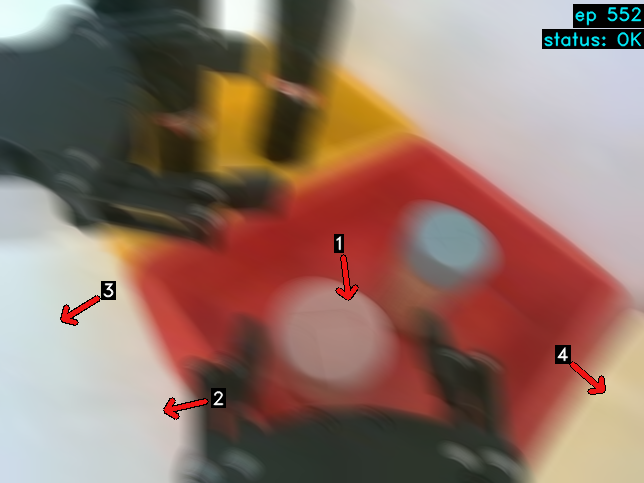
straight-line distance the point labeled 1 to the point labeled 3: 17.2 cm
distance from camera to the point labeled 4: 26.7 cm
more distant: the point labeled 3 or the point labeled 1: The point labeled 3
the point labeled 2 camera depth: 21.2 cm
